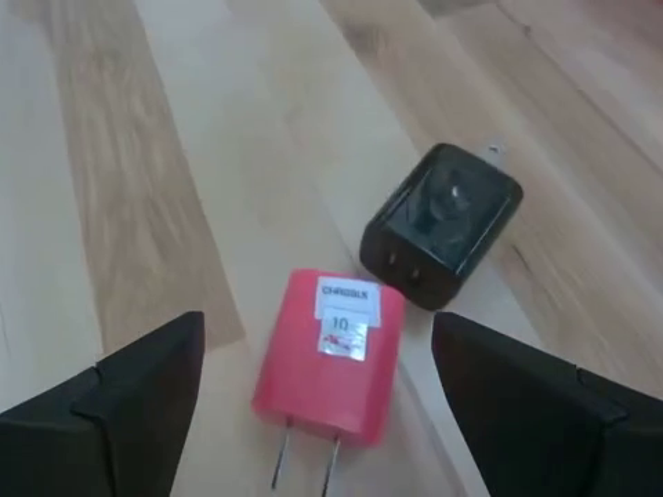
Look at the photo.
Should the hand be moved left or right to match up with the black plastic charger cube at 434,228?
Right

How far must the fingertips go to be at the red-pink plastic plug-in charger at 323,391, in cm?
1.5 cm

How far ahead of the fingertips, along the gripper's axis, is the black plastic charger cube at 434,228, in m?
0.024 m

